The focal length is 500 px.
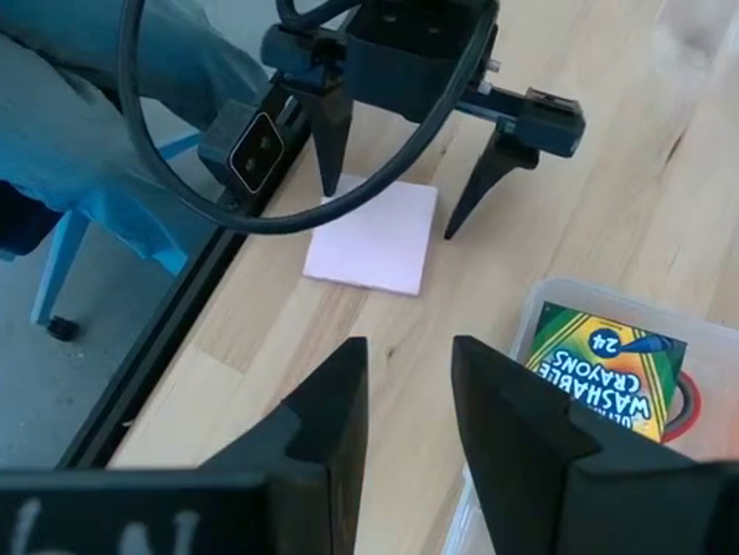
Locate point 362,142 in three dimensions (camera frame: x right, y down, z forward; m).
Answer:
(-0.005, -0.097, 0.357)

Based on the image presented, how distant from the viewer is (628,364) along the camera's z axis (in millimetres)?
243

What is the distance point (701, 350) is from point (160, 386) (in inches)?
12.97

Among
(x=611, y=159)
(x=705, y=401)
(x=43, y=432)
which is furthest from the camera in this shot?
(x=43, y=432)

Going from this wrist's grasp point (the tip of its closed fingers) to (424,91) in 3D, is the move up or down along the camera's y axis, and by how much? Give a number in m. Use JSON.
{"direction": "up", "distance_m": 0.100}

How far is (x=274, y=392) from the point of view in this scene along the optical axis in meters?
0.31

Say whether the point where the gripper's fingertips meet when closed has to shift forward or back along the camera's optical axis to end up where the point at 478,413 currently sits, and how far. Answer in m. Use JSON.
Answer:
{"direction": "back", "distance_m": 0.018}

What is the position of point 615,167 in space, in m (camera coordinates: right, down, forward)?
(0.163, -0.073, 0.327)

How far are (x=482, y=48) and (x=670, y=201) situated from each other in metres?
0.19

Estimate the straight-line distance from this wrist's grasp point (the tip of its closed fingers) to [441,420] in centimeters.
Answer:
19.6

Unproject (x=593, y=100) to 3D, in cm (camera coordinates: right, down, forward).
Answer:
(15.7, -12.3, 34.5)

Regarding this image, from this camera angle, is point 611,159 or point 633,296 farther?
point 611,159

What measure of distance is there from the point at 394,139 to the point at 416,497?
23.5 centimetres

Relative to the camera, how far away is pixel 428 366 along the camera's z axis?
30.2 centimetres

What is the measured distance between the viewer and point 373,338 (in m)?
0.31

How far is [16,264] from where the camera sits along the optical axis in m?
1.29

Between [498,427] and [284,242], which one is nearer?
[498,427]

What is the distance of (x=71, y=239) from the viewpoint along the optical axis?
3.799 feet

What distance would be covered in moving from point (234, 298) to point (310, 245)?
2.40 inches

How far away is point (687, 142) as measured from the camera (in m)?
0.33

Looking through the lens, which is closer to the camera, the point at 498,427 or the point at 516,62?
the point at 498,427

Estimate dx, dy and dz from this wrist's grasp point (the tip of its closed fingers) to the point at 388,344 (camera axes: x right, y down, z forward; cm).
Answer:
(0.1, 2.3, 20.0)

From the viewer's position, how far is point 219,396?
1.023 feet

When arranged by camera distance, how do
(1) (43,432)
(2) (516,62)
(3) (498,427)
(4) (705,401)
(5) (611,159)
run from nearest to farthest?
(3) (498,427), (4) (705,401), (5) (611,159), (2) (516,62), (1) (43,432)

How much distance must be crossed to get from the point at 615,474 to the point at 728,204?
1.094ft

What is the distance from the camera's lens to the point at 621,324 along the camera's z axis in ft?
0.83

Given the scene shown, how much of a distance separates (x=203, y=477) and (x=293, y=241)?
1.016 ft
